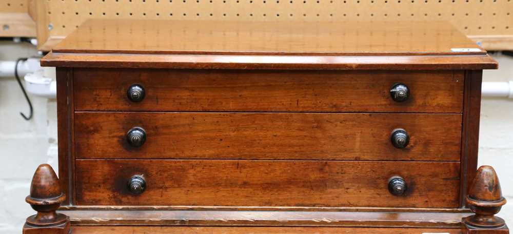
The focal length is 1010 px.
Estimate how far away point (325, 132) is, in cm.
137.0
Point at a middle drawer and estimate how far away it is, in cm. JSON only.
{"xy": [268, 136], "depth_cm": 137.3}
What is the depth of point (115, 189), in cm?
138.5
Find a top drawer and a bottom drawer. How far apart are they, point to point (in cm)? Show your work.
Top drawer: at (270, 90), depth ≈ 135.6 cm
Bottom drawer: at (268, 182), depth ≈ 138.8 cm
Difference across the image ≈ 12.7 cm
Depth difference = 138.8 − 135.6 = 3.2 cm
Straight-line distance = √(difference across the image² + depth difference²) = √(12.7² + 3.2²) = 13.1 cm
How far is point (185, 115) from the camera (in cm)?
136.1
